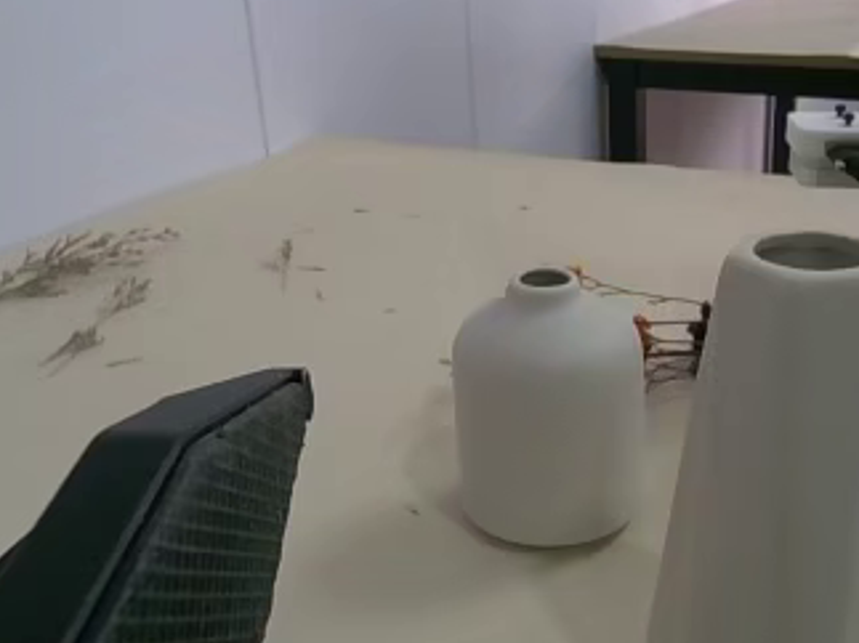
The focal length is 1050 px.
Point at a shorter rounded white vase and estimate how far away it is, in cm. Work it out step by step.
Pixel: (551, 354)
Opposite edges: (454, 412), (643, 403)
Size in pixels = √((643 - 454)² + (412 - 403)²) = 189 px
True size ≈ 6.7 cm
Depth = focal length · true size / size in pixels = 1050 · 6.7 / 189 = 37.2 cm
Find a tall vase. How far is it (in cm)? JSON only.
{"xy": [783, 620], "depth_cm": 25.1}
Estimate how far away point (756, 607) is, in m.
0.253
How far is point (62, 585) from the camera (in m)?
0.064
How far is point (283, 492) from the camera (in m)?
0.099
